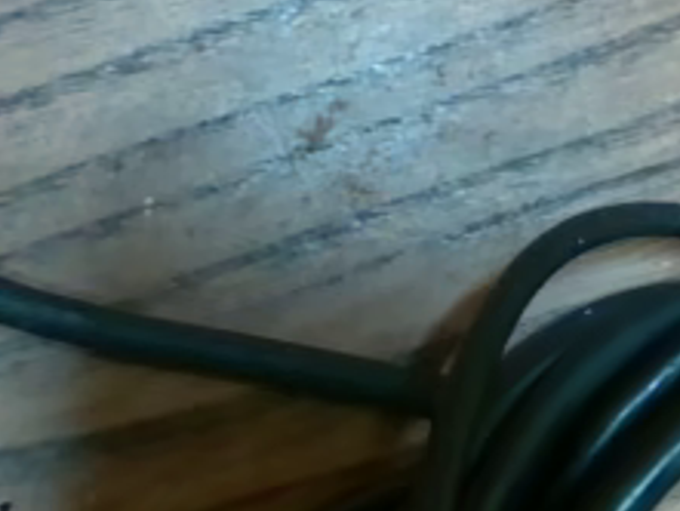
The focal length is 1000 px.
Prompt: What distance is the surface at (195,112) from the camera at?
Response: ~4.1 inches

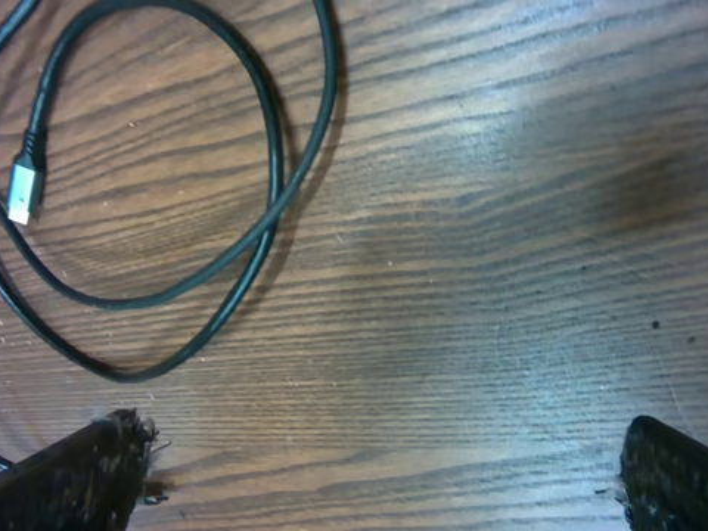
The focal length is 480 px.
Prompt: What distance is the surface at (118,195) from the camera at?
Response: ~8.0 inches

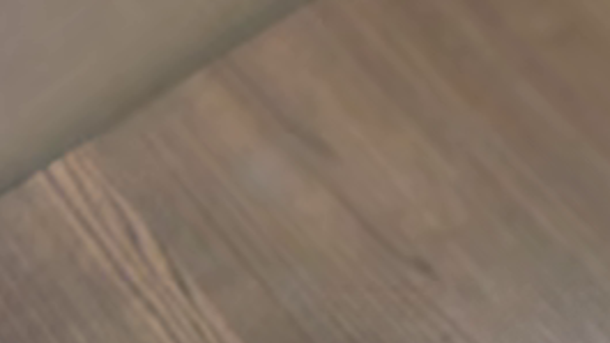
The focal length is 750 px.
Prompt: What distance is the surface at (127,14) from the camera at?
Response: ~19.2 inches

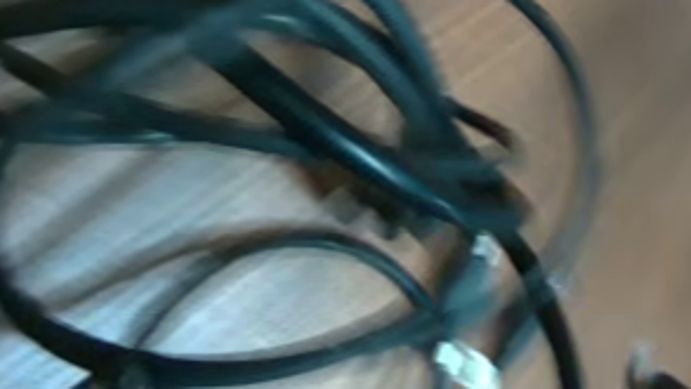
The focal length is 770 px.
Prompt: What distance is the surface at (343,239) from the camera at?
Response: ~8.1 inches

